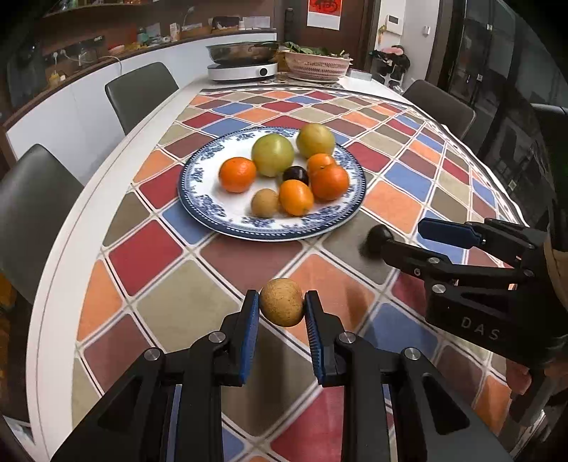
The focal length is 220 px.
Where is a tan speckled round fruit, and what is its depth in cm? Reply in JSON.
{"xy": [280, 295], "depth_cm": 10.7}
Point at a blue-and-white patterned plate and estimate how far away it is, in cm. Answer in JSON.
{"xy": [225, 212], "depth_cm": 20.1}
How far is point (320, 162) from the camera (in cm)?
22.7
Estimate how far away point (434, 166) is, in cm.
30.5
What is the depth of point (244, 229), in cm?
18.3
